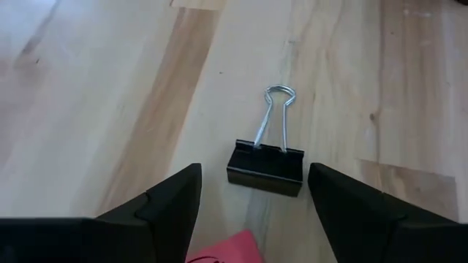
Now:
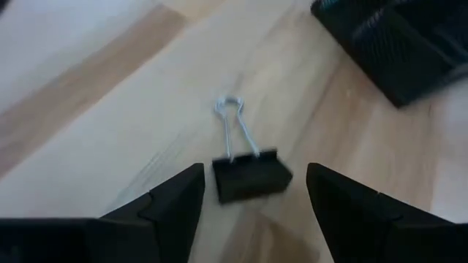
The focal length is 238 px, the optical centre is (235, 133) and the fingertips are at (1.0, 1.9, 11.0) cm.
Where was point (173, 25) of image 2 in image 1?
[205, 24]
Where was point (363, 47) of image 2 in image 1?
out of view
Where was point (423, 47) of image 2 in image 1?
out of view
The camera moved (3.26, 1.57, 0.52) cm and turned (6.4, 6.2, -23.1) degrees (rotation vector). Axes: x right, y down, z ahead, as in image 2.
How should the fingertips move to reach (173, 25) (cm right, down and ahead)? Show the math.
Same point in image 1: (205, 24)
Lens distortion: small
With the camera's turn undone = (205, 24) rotated by (-6.4, -6.2, 23.1) degrees = (220, 45)
Disparity in x = 220 - 173 = 47 px
Pixels from centre = 220 - 235 = -15 px
Depth = (focal length * move right - pixels from centre * move ahead) / disparity = (238 * 3.26 - (-15) * 0.52) / 47 = (775.88 - (-7.8)) / 47 = 783.68 / 47 = 16.7 cm
Right of the camera = (x - centre x) * depth / focal length = (173 - 235) * 16.7 / 238 = -4.4 cm
Down from the camera = (y - centre y) * depth / focal length = (25 - 133) * 16.7 / 238 = -7.6 cm
Offset = (right, down, depth) - fingertips = (-4.4, -7.6, 16.7) - (1.0, 1.9, 11.0) = (-5.4, -9.5, 5.7) cm
Between the fingers? no
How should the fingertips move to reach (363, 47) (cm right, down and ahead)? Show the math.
Same point in image 1: out of view, so can't triangulate
Depth by eye ~ 15.9 cm
Right of the camera ~ 8.7 cm
Down from the camera ~ -5.8 cm
Offset = (right, down, depth) - fingertips = (8.7, -5.8, 15.9) - (1.0, 1.9, 11.0) = (7.7, -7.7, 4.9) cm
Between the fingers? no
